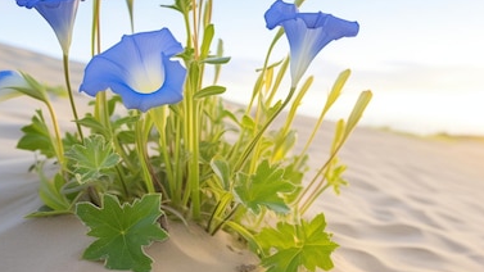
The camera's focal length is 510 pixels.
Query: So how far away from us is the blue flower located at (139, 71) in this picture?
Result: Its depth is about 32.0 cm.
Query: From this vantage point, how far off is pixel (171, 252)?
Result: I'd say 38.9 cm.
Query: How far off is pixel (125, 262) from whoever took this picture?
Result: 35.0 cm, roughly.
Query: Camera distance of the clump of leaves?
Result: It's roughly 39.2 cm from the lens.
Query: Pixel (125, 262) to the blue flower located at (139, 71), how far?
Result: Roughly 13.2 cm.
